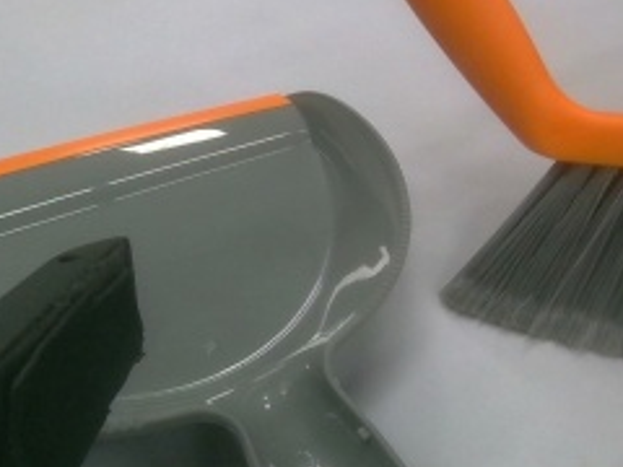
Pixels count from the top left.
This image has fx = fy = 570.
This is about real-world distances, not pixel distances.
Distance, the point at (478,73) to the point at (414,390)? Tell me briefly. It's about 9.9 cm.
Please tell me the depth of the grey bristles as seen from the camera. Tell me briefly. 19.0 cm.
Next, the distance between the point at (346,188) and the point at (260,255). Tell me briefly. Close to 4.6 cm.
